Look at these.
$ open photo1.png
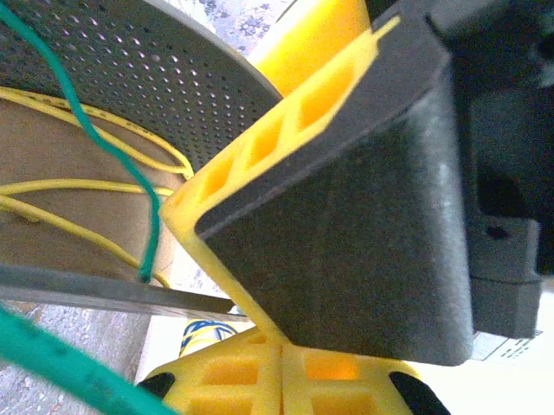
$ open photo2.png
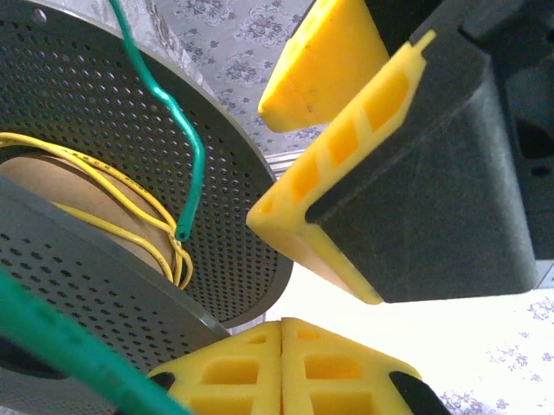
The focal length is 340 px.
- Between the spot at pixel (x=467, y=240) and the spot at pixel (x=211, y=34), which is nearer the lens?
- the spot at pixel (x=467, y=240)
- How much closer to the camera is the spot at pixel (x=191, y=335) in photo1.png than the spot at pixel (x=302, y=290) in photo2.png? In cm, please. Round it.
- 27 centimeters
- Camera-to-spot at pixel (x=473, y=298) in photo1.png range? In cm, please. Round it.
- about 6 centimeters
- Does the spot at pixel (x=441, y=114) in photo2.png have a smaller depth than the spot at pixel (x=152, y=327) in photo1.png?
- yes
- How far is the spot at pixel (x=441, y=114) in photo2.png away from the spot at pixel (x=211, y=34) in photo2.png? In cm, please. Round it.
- about 52 centimeters
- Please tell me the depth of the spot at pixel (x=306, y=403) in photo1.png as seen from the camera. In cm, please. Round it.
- about 6 centimeters
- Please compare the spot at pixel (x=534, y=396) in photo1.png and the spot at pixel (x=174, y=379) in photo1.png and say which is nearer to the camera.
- the spot at pixel (x=174, y=379) in photo1.png
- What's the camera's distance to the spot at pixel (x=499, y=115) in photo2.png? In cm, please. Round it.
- about 5 centimeters
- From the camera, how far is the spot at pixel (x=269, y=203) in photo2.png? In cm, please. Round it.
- about 8 centimeters
